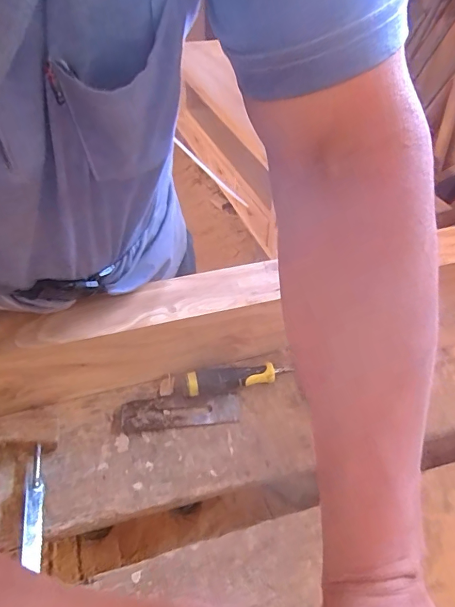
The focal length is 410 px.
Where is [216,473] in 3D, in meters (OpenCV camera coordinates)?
(-0.013, 0.207, 0.503)

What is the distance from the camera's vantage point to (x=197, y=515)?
3.572ft

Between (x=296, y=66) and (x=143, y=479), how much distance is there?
1.521ft

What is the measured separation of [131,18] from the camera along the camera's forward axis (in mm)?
203

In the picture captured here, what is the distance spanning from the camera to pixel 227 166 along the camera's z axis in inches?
79.01

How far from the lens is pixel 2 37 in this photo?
16.3 cm

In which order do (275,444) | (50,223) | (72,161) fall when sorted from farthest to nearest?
1. (275,444)
2. (50,223)
3. (72,161)

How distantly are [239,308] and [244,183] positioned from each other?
1.465m

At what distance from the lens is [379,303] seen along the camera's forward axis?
212mm

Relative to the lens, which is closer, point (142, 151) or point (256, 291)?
point (142, 151)

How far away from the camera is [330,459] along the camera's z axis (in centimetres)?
22.7

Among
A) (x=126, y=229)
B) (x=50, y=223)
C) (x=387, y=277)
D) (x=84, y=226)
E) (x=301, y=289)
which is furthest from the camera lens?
(x=126, y=229)

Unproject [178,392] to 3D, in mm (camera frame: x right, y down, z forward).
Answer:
(-68, 124, 576)

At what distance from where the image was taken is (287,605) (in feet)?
1.345

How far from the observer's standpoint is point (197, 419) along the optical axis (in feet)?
1.803

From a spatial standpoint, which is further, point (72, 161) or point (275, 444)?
point (275, 444)

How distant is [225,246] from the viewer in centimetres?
201.5

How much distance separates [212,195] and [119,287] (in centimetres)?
181.9

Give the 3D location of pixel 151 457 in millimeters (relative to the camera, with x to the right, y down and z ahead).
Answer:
(-95, 192, 515)

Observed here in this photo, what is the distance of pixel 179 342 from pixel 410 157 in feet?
1.273

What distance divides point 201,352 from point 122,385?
11.8 cm

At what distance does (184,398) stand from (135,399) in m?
0.068

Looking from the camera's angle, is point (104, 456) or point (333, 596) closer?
point (333, 596)
